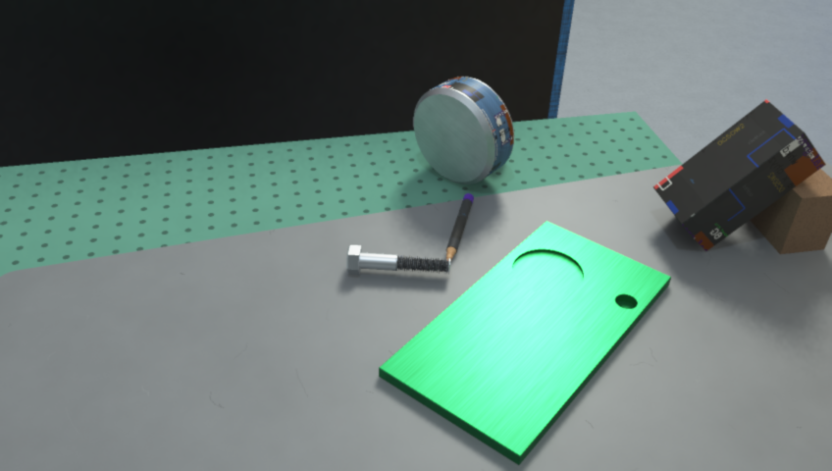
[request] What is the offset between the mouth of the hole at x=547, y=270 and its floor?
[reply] about 0.3 centimetres
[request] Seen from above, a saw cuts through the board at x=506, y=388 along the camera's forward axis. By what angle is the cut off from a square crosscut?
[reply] about 51°
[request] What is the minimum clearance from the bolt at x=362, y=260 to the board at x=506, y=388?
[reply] about 2.1 centimetres
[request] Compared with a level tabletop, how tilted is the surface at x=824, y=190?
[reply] about 1°
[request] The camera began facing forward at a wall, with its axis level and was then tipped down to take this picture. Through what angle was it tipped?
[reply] about 38°
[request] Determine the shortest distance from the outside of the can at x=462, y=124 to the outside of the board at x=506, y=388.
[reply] about 6.2 centimetres
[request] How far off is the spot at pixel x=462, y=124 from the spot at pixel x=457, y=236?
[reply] about 9.5 centimetres
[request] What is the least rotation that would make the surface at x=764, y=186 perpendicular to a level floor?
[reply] about 0°
